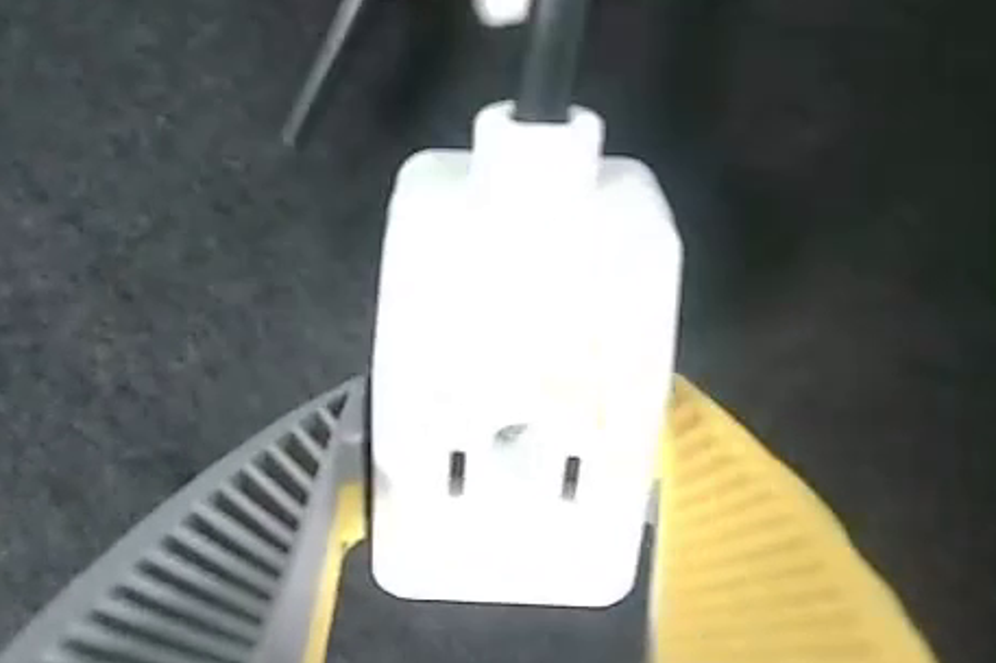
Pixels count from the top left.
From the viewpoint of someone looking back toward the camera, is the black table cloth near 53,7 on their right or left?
right
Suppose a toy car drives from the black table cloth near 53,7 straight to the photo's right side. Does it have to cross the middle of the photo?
yes
